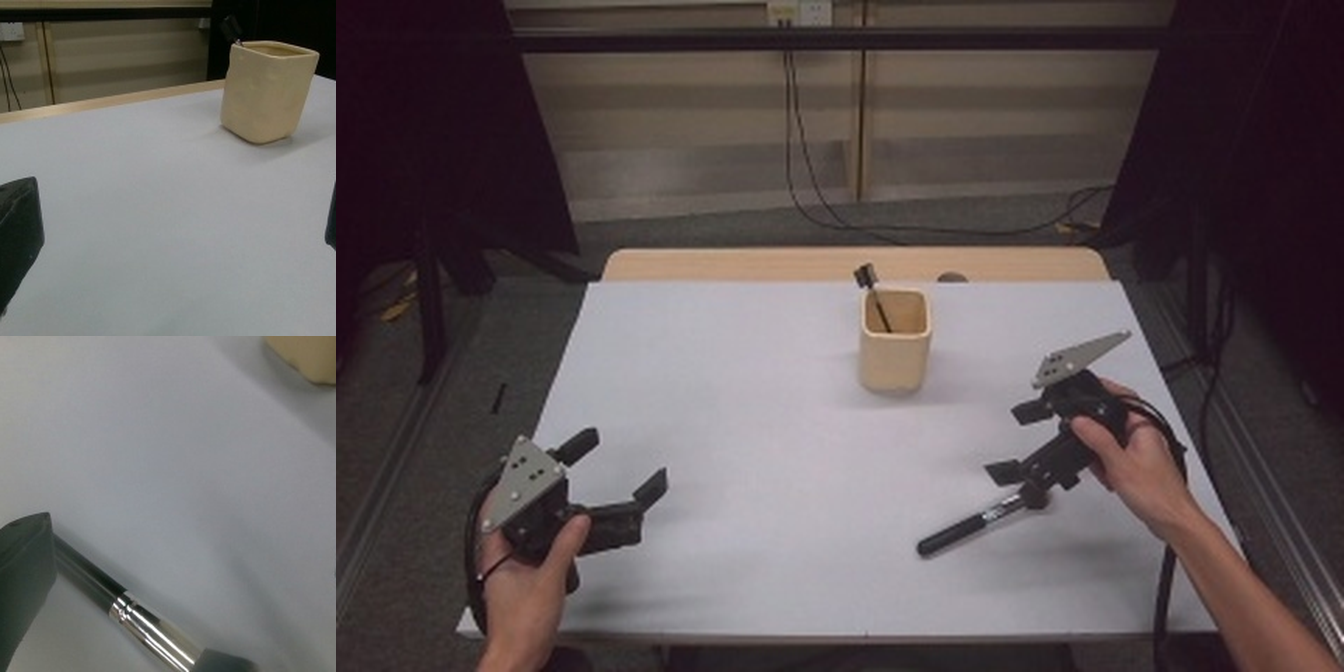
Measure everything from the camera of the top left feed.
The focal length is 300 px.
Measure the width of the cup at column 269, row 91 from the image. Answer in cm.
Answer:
9.8 cm wide.
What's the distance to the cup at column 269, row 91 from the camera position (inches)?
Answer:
Estimated at 13.4 in.
